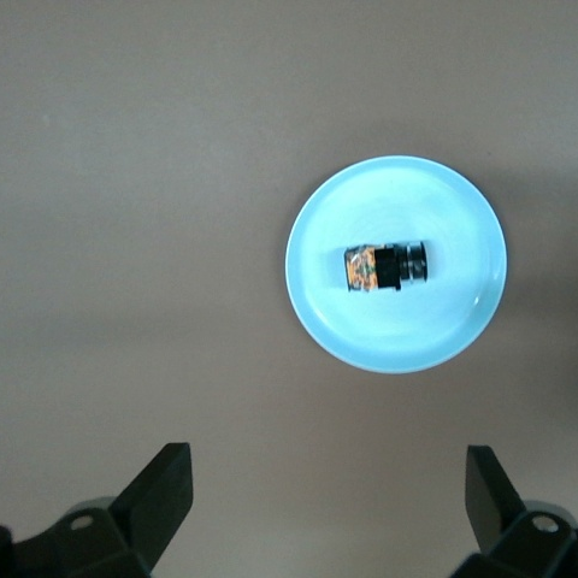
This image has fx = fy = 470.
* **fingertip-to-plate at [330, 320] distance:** 258 mm
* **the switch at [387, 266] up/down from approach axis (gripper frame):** 65 mm up
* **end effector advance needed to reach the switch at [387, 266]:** 221 mm
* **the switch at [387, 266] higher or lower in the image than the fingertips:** higher
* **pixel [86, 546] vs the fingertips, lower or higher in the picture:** lower
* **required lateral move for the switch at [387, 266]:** right
